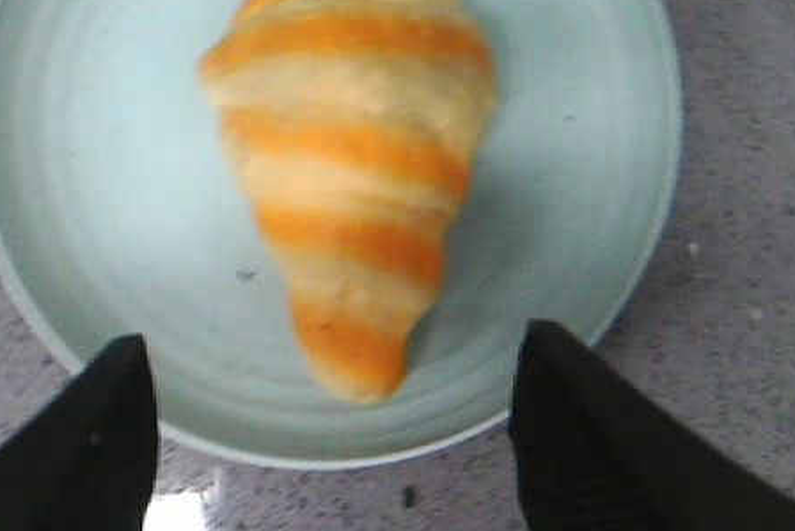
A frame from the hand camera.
1. To grab the plate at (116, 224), do I steer left or right?
Left, as far as I can tell.
2. What's the left-right, up-down, front-back correction to get the jaws on the golden croissant-shaped bread (cm)?
The fingertips need to go 0.3 cm right, 1.2 cm up and 12.1 cm forward.
3. How far forward until the jaws are level with the plate (cm)?
About 13.8 cm, forward only.
